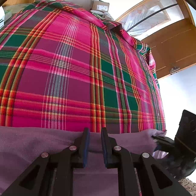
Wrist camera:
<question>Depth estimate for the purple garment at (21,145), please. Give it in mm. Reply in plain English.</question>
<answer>By my estimate, the purple garment at (21,145) is 59 mm from the camera.</answer>
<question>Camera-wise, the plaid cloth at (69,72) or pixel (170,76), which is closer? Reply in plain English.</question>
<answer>Between pixel (170,76) and the plaid cloth at (69,72), the nearer to the camera turns out to be the plaid cloth at (69,72).</answer>
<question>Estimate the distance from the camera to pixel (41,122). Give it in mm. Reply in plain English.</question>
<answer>By my estimate, pixel (41,122) is 94 mm from the camera.</answer>
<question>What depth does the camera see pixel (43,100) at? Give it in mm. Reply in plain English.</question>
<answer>From the viewpoint of this photo, pixel (43,100) is 103 mm away.</answer>
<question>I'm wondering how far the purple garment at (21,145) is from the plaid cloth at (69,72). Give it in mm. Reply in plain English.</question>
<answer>A straight line from the plaid cloth at (69,72) to the purple garment at (21,145) would be 123 mm long.</answer>
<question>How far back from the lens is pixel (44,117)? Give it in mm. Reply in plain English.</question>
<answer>From the viewpoint of this photo, pixel (44,117) is 98 mm away.</answer>
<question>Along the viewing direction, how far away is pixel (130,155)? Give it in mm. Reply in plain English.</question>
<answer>By my estimate, pixel (130,155) is 61 mm from the camera.</answer>
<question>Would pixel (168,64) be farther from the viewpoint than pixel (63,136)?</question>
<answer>yes</answer>
